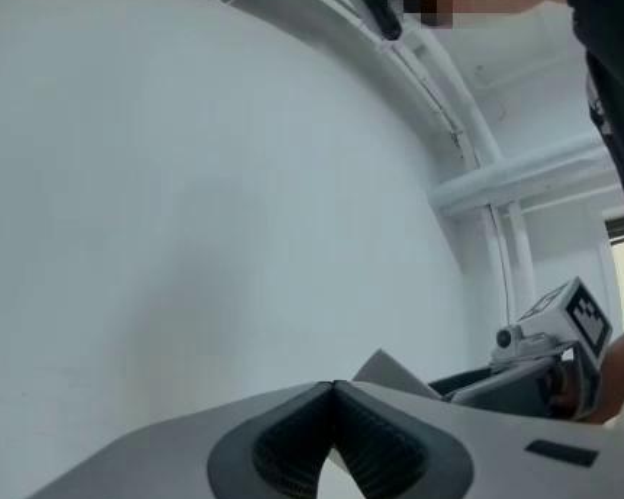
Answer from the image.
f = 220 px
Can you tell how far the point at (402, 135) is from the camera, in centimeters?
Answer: 141.1 centimeters.
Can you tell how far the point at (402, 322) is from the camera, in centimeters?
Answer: 87.1 centimeters.
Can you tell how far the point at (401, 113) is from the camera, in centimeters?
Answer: 152.7 centimeters.
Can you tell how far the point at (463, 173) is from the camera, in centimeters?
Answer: 157.7 centimeters.
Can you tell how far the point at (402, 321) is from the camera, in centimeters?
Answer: 87.4 centimeters.
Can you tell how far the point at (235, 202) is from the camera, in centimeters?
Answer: 56.8 centimeters.
